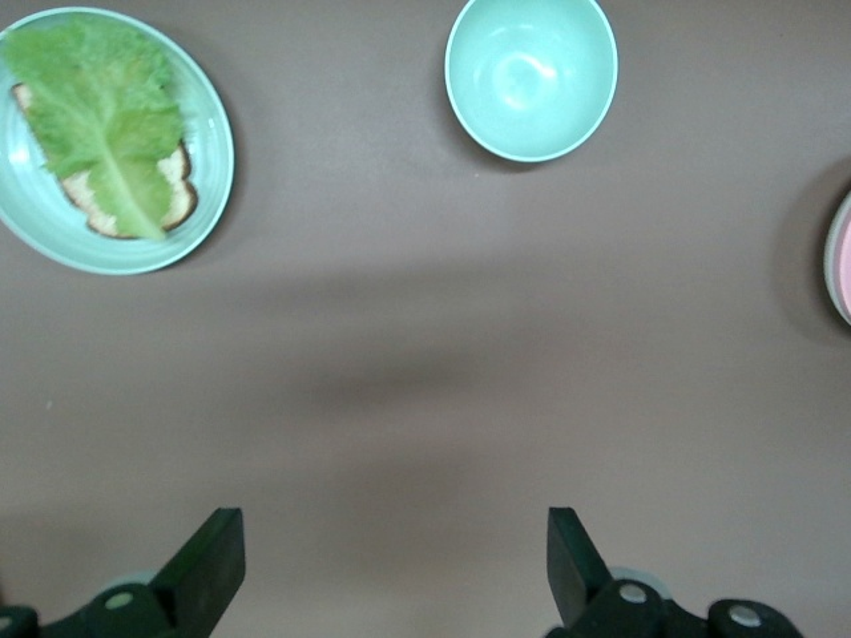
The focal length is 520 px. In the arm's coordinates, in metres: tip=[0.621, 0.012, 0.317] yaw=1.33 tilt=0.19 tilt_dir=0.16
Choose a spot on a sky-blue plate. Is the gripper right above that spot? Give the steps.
Sky-blue plate: at (36, 209)
Going straight down, the gripper lands at: (391, 301)
Gap right in the image ≈ -0.288 m
Gap up in the image ≈ 0.091 m
Image right, in the arm's axes = (cos(yaw), sin(yaw)) = (cos(1.33), sin(1.33)) = (0.238, 0.971)
Image up, in the arm's axes = (-sin(yaw), cos(yaw)) = (-0.971, 0.238)
Move = gap right × image right + gap up × image up = -0.288 × (0.238, 0.971) + 0.091 × (-0.971, 0.238) = (-0.157, -0.258) m
Target = tip + move = (0.621, 0.012) + (-0.157, -0.258) = (0.464, -0.246) m
Distance to move = √((-0.157)² + (-0.258)²) = 0.302 m
Lined up (within 0.02 m)? 0.302 ≥ 0.02, so no
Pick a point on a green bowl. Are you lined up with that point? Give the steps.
Green bowl: at (529, 63)
Going straight down, the gripper lands at: (391, 301)
Gap right in the image ≈ 0.124 m
Gap up in the image ≈ 0.201 m
Image right, in the arm's axes = (cos(yaw), sin(yaw)) = (cos(1.33), sin(1.33)) = (0.238, 0.971)
Image up, in the arm's axes = (-sin(yaw), cos(yaw)) = (-0.971, 0.238)
Move = gap right × image right + gap up × image up = 0.124 × (0.238, 0.971) + 0.201 × (-0.971, 0.238) = (-0.166, 0.168) m
Target = tip + move = (0.621, 0.012) + (-0.166, 0.168) = (0.455, 0.180) m
Distance to move = √((-0.166)² + 0.168²) = 0.236 m
Lined up (within 0.02 m)? 0.236 ≥ 0.02, so no
